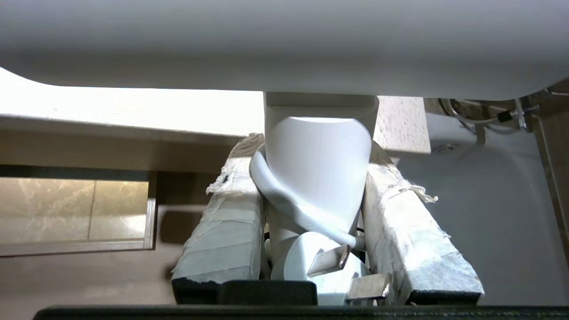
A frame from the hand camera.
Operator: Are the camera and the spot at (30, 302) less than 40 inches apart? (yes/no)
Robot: Yes
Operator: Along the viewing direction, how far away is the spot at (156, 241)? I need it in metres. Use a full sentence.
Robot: Seen from the camera, the spot at (156, 241) lies at a depth of 0.725 metres.
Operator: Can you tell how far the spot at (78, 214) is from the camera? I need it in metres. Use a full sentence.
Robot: Along the camera's viewing axis, the spot at (78, 214) is 0.680 metres out.
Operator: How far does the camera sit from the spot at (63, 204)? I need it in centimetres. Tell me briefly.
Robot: The spot at (63, 204) sits 67.4 centimetres from the camera.
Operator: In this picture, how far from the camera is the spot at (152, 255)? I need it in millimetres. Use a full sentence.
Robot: The camera sees the spot at (152, 255) at a depth of 714 millimetres.
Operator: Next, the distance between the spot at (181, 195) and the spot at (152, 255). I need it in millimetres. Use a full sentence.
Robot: The vector from the spot at (181, 195) to the spot at (152, 255) has a length of 163 millimetres.
